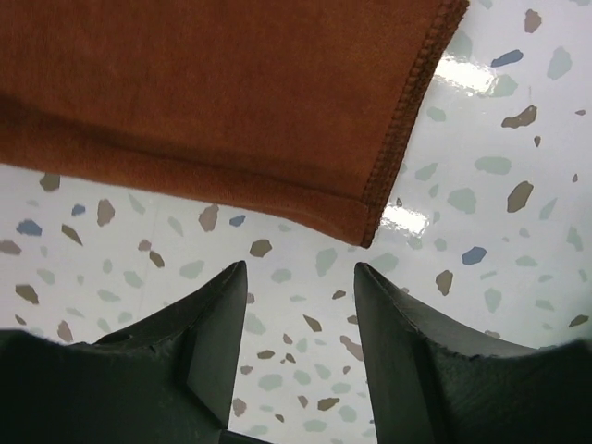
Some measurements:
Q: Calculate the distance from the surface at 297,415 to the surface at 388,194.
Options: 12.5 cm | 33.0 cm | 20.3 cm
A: 20.3 cm
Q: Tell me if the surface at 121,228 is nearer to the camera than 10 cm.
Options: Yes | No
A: No
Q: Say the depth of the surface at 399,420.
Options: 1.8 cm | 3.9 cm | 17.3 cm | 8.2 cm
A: 8.2 cm
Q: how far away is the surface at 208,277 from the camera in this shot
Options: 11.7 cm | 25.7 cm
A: 25.7 cm
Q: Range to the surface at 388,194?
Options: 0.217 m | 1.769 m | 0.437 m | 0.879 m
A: 0.217 m
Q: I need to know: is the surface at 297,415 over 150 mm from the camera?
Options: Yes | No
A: Yes
